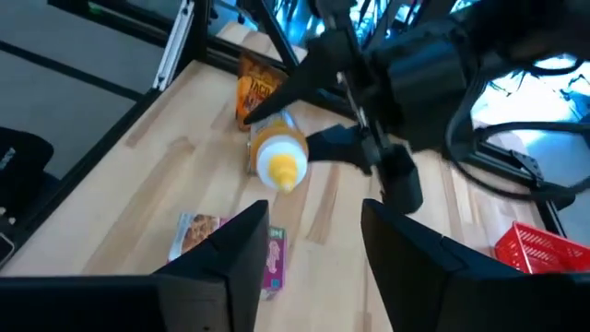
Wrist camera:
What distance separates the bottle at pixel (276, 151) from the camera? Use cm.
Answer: 15.6 centimetres.
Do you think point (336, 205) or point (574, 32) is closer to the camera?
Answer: Point (574, 32).
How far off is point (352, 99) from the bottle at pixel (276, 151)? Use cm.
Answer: 8.5 centimetres.
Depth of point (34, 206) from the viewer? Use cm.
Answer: 32.4 centimetres.
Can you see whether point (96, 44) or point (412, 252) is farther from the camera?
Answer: Point (96, 44).
